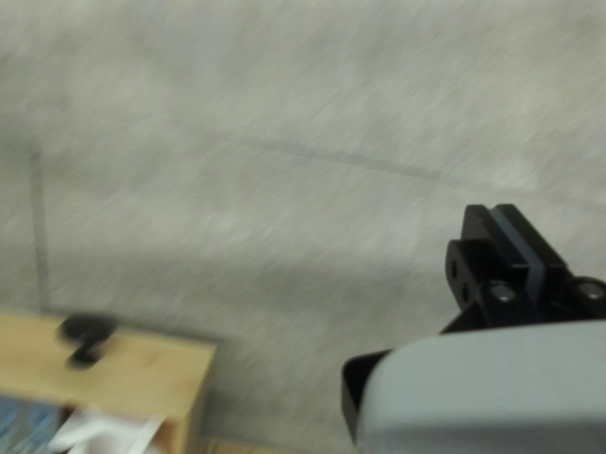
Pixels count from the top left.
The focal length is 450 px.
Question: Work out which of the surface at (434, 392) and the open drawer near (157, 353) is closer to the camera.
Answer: surface at (434, 392)

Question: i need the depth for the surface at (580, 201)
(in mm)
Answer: 351

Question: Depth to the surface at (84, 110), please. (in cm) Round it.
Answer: 35

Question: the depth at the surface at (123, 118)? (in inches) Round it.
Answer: 14

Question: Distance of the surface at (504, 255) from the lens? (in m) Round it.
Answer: 0.12

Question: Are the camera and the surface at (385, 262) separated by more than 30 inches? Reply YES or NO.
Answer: NO

